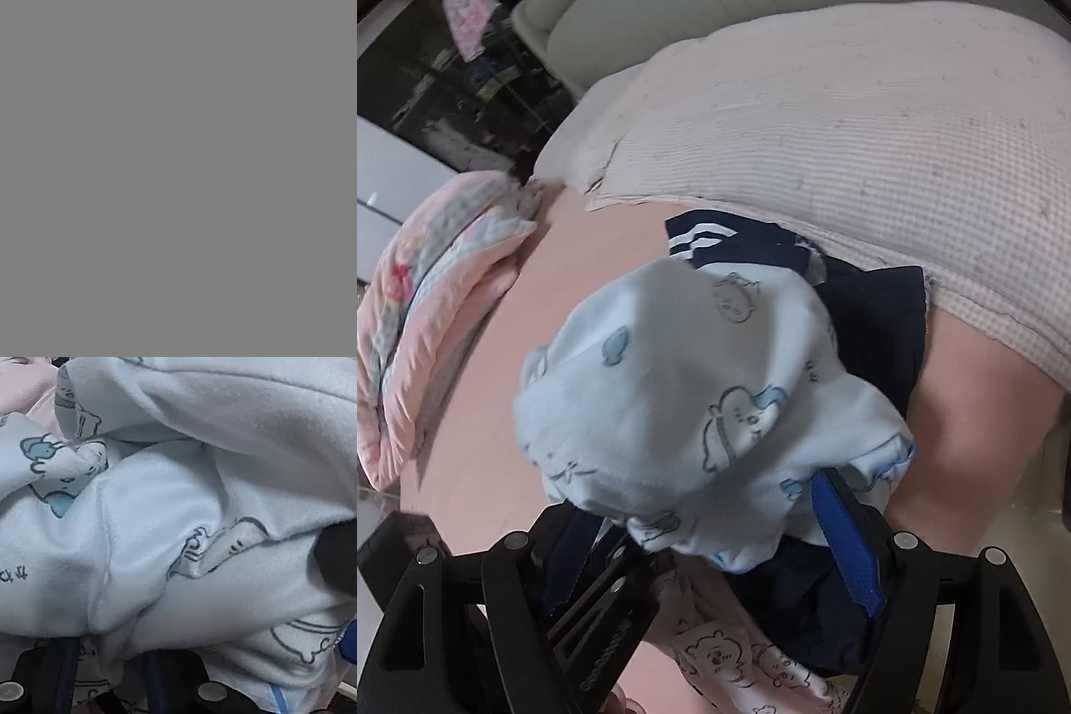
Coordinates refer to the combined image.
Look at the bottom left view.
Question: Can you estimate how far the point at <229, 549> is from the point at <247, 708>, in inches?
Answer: ~1.4 inches

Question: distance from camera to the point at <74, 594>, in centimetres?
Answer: ~8.5 centimetres

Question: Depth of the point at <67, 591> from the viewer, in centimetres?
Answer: ~8.4 centimetres

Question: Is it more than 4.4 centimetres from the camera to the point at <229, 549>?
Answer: Yep

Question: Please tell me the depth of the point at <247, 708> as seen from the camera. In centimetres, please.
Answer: ~7.4 centimetres

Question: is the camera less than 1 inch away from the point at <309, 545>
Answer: Nope

